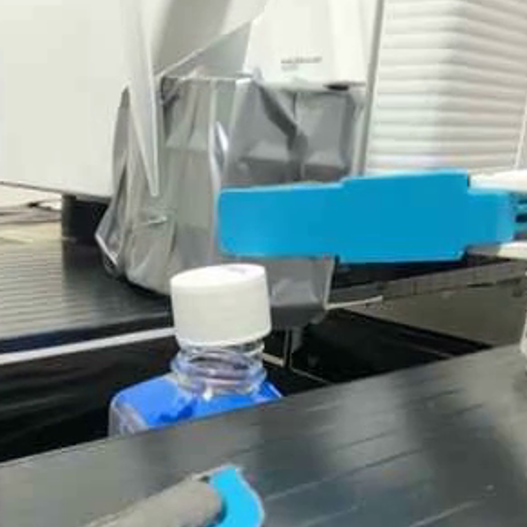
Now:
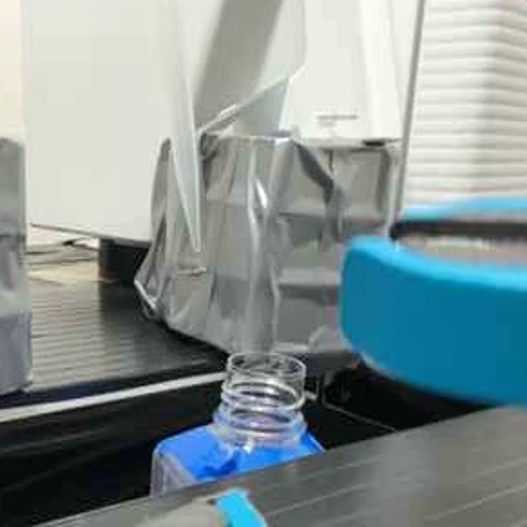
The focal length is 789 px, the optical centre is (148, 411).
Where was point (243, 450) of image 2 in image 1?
[201, 397]
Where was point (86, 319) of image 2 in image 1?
[45, 275]
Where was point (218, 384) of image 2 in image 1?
[176, 335]
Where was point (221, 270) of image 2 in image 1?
[182, 220]
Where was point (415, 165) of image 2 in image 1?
[380, 115]
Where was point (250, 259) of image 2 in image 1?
[211, 207]
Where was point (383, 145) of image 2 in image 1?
[347, 89]
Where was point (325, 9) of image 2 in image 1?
out of view
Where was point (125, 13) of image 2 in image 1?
out of view
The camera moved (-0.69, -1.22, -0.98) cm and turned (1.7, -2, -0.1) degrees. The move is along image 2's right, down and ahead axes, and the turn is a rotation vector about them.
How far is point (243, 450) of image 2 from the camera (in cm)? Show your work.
In image 1: (201, 397)
Lens distortion: small
Without the rotation = (201, 397) rotated by (-1.7, 2, 0.1) degrees = (229, 421)
Disparity in y = 421 - 450 = -29 px
Pixels from centre = 421 - 411 = 10 px
Depth = (focal length * move down - pixels from centre * move ahead) / disparity = (789 * (-1.22) - 10 * (-0.98)) / (-29) = (-962.58 - (-9.8)) / (-29) = -952.78 / (-29) = 32.9 cm
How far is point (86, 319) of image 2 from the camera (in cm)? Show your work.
In image 1: (45, 275)
Lens distortion: small
Without the rotation = (45, 275) rotated by (-1.7, 2, 0.1) degrees = (74, 299)
Disparity in y = 299 - 319 = -20 px
Pixels from centre = 299 - 411 = -112 px
Depth = (focal length * move down - pixels from centre * move ahead) / disparity = (789 * (-1.22) - (-112) * (-0.98)) / (-20) = (-962.58 - 109.76) / (-20) = -1072.34 / (-20) = 53.6 cm
